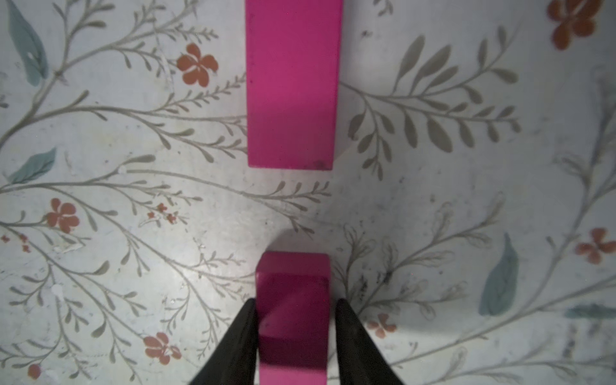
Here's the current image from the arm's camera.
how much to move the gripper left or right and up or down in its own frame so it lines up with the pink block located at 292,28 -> left 0.1 inches, up 3.9 inches
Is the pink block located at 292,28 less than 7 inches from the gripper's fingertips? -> yes
